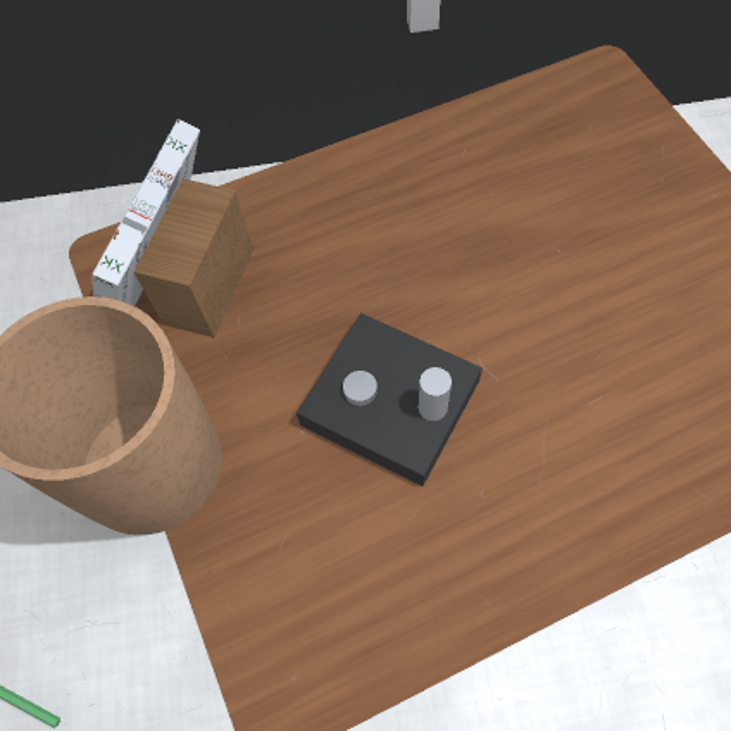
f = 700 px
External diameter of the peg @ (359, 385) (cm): 1.9
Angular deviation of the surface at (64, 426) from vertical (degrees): 3
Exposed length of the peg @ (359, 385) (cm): 0.6
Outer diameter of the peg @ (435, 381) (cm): 1.6
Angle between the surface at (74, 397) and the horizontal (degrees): 88
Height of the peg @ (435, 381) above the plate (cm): 3.3
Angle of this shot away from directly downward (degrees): 28
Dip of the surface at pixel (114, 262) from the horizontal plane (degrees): 23
